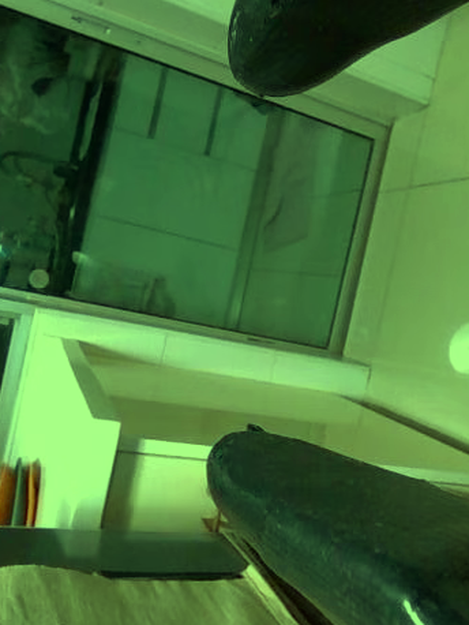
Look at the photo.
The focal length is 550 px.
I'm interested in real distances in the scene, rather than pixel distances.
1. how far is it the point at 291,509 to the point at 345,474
0.6 inches
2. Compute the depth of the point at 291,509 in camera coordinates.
2.8 inches
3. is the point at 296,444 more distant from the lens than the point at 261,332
no
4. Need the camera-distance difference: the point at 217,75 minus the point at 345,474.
41.3 inches
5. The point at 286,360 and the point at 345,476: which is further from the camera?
the point at 286,360
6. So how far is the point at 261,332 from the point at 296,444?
49.2 inches
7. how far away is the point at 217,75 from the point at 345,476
46.1 inches
